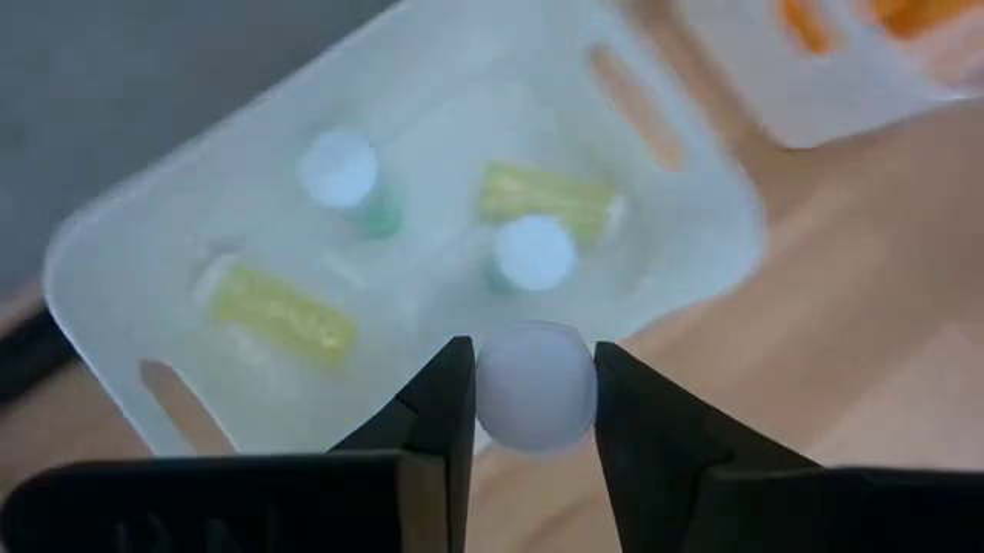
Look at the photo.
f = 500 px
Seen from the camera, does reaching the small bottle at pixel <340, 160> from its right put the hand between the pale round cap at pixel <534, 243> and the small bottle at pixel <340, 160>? Yes.
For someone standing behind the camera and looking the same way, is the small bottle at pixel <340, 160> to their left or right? Left.
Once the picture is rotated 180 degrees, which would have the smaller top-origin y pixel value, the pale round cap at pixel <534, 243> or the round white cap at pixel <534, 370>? The round white cap.
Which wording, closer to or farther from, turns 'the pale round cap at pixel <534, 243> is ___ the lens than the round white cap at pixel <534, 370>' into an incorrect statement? Closer to.
